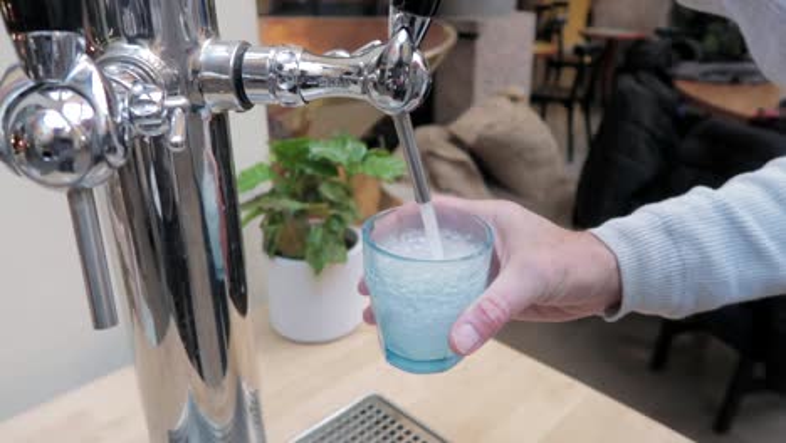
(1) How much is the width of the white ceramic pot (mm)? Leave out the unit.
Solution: 93
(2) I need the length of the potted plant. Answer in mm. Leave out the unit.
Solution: 214
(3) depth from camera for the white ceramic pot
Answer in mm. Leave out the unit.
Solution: 1017
